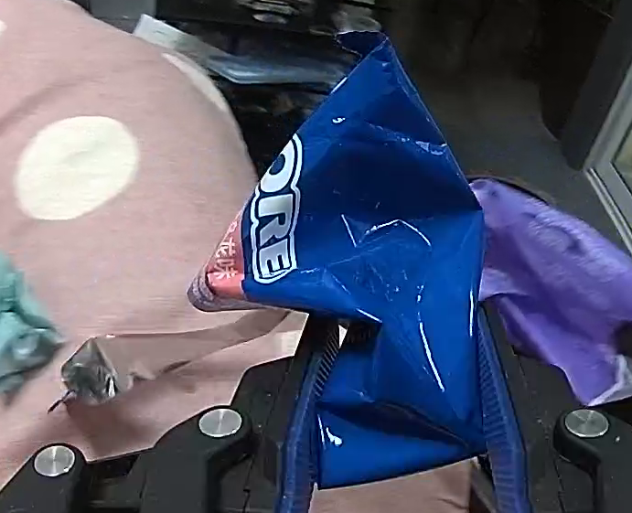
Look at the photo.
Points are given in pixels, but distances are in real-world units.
line length the point at (81, 428) to the point at (72, 121)	18.0 cm
greater camera distance (the point at (453, 14), the point at (72, 121))	The point at (453, 14)
the point at (436, 34)-the point at (579, 116) closer to camera	The point at (579, 116)
real distance the point at (219, 185) to the point at (579, 116)	167.7 cm
the point at (81, 428) distance to camera	16.9 cm
the point at (436, 34) / the point at (453, 14) distance	39.6 cm
estimated depth of the point at (219, 185)	29.3 cm
the point at (37, 266) z distance from camera	23.3 cm
